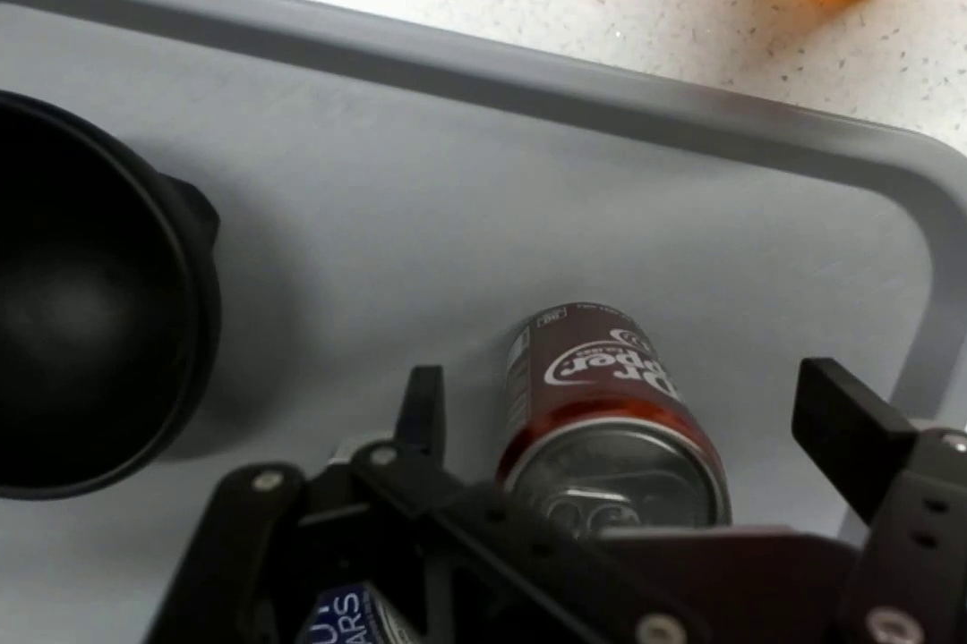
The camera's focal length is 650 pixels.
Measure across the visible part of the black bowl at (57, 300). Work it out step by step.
True size ≈ 11.4 cm
Edges: (68, 113), (68, 496)
Size in the image = 496 - 113 = 383 px
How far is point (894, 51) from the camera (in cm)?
22.0
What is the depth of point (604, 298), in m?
0.24
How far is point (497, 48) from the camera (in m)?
0.21
